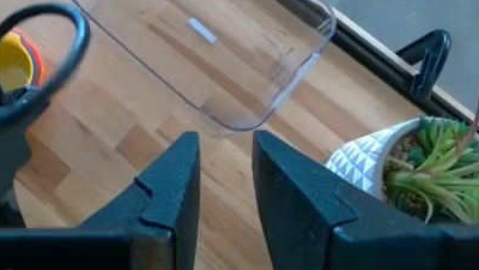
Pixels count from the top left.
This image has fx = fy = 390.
the green plant at (431, 168) depth along approach from the jaw tips ... 6 inches.
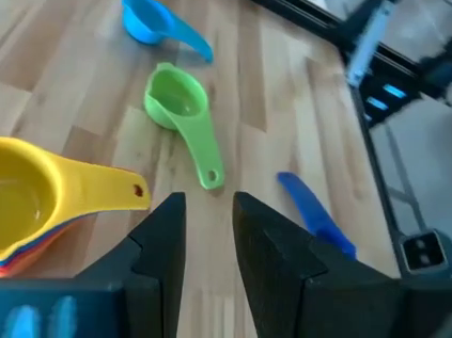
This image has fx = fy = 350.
the teal cup at (147, 19) depth along approach from the jaw tips ... 13 inches.
